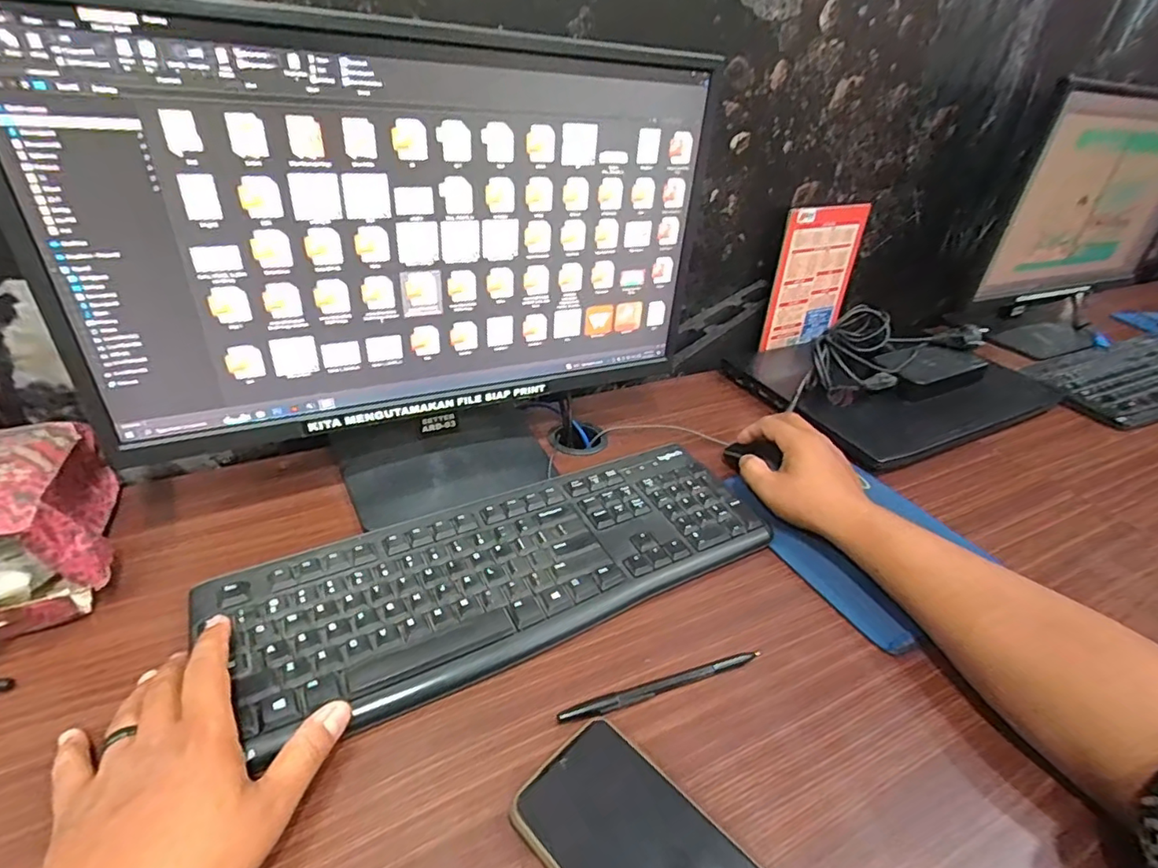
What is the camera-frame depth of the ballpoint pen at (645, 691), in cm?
38.3
